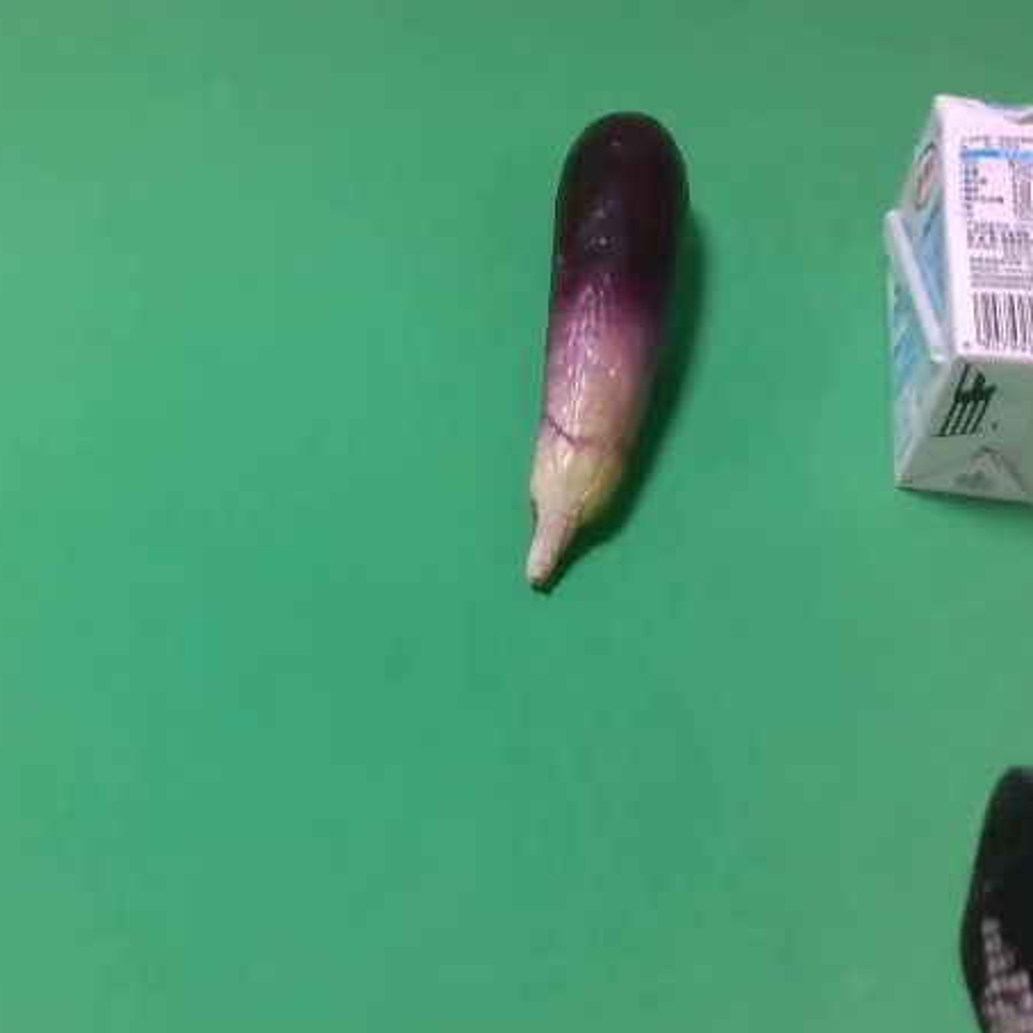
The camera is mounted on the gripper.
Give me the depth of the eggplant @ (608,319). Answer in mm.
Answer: 411
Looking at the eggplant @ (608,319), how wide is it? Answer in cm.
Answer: 3.2
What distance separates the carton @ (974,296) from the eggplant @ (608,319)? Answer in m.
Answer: 0.097
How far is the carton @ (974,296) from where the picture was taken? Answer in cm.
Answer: 37.1
